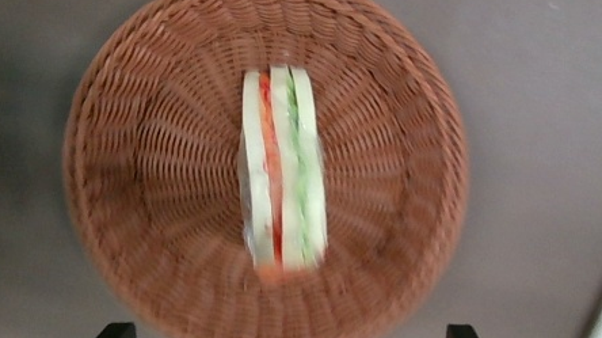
how much left or right till im lined up with the round reddish-brown basket at <155, 121>
Answer in cm. Leave out the unit. Use signs: + is right. -12.8
What is the depth value of the round reddish-brown basket at <155, 121>? Answer in cm. Leave out the unit. 41.5
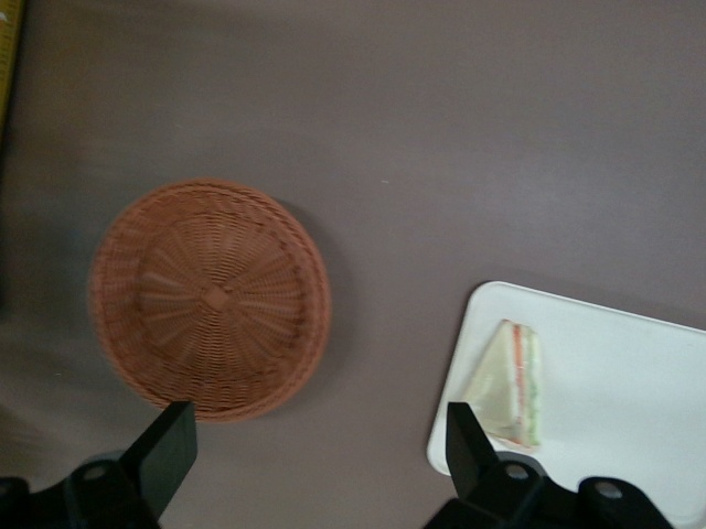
how much left or right till im lined up with the round reddish-brown basket at <212, 294>
Answer in cm. Leave out the unit. Use signs: + is right. -16.8
What is the depth value of the round reddish-brown basket at <212, 294>? Answer in cm. Leave out the unit. 54.3
